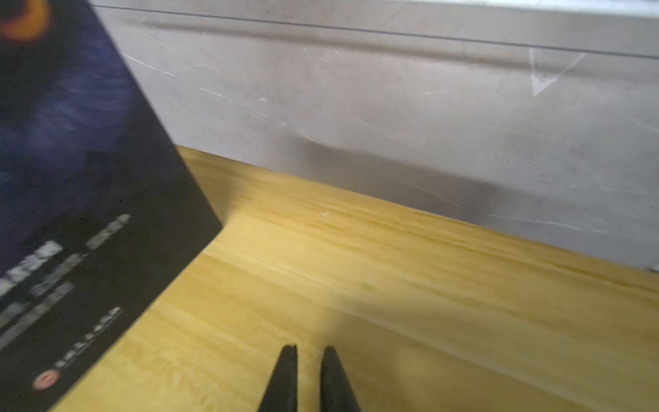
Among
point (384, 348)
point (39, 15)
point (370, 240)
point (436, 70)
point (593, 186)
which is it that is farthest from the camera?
point (593, 186)

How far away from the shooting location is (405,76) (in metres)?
0.250

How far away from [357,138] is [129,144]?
24.4 cm

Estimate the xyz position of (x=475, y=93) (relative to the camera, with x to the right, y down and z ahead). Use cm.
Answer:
(11.5, -8.4, 23.9)

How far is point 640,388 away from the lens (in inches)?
4.07

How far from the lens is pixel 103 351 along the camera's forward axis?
113 mm

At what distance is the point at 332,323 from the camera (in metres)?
0.117

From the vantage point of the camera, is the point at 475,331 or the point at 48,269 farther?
the point at 475,331

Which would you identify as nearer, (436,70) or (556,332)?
(556,332)

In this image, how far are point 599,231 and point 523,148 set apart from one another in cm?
10.9

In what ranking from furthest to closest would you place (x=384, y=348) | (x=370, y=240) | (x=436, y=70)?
(x=436, y=70), (x=370, y=240), (x=384, y=348)

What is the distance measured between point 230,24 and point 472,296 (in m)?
0.299

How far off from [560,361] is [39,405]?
183 mm

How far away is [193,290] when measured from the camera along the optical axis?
0.415ft

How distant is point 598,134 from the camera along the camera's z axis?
9.01 inches

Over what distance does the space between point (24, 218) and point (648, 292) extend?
0.217 meters

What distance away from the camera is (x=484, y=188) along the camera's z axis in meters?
0.302

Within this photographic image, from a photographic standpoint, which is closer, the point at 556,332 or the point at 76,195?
the point at 76,195

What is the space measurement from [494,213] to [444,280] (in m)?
0.227

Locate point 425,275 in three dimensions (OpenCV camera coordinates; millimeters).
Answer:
(40, 27, 127)

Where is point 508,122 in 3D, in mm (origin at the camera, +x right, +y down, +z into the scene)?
(144, -64, 245)

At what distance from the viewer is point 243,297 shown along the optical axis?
0.407ft

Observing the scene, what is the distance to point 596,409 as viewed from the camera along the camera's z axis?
0.100 meters
